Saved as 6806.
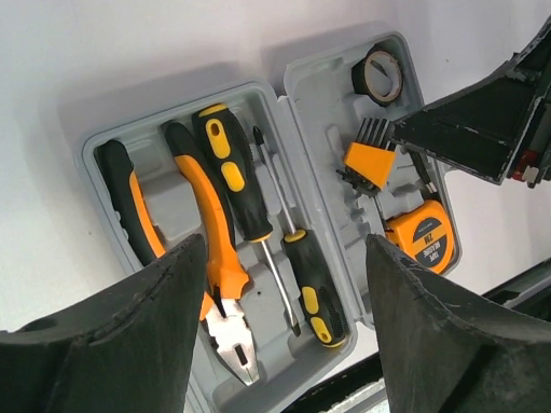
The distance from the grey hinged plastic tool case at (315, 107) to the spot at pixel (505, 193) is 26cm.
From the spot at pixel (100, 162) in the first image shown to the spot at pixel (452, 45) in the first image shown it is 33cm.
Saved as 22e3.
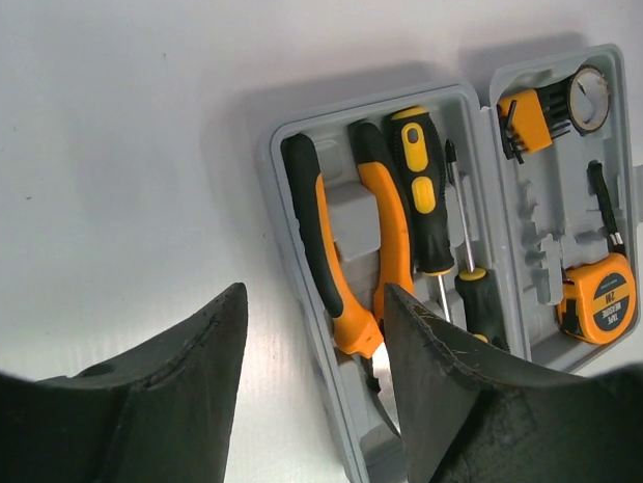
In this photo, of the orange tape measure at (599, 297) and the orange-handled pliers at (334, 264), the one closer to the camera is the orange-handled pliers.
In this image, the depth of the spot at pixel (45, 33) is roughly 15cm.
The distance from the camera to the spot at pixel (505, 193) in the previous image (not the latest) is 43cm.
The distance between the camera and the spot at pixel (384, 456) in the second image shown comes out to 22cm.
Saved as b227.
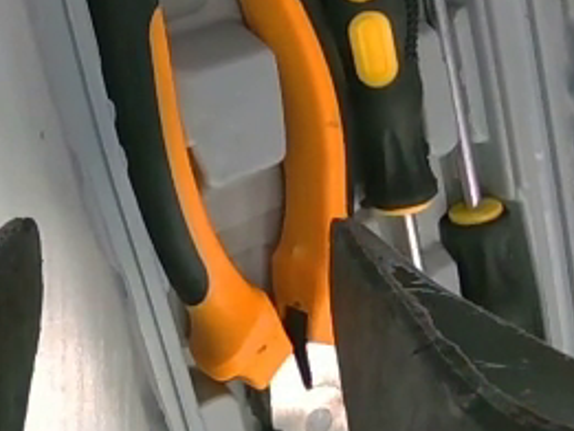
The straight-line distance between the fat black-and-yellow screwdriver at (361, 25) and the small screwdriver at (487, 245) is 7cm.
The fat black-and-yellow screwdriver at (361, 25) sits 20cm from the camera.
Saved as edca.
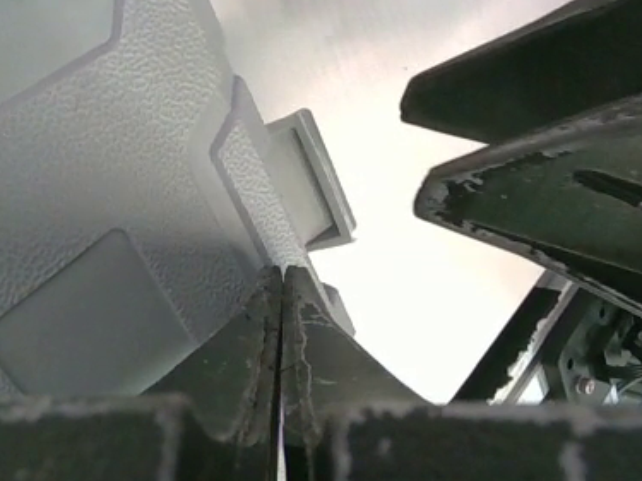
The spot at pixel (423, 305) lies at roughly 28cm from the camera.
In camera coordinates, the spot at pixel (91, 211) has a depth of 12cm.
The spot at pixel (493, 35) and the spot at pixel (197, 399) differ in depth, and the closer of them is the spot at pixel (197, 399).
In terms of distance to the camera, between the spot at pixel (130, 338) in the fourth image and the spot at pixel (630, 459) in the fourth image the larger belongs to the spot at pixel (130, 338) in the fourth image.
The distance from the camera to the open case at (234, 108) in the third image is 19cm.
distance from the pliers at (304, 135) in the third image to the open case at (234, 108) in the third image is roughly 2cm
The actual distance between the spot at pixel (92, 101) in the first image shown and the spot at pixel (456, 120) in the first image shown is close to 21cm.
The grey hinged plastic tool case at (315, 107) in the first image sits 30cm from the camera.
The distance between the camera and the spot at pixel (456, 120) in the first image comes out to 25cm.
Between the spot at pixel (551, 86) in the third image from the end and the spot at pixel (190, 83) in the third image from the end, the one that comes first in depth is the spot at pixel (190, 83) in the third image from the end.
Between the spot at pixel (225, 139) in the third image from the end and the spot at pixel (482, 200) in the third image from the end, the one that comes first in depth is the spot at pixel (225, 139) in the third image from the end.
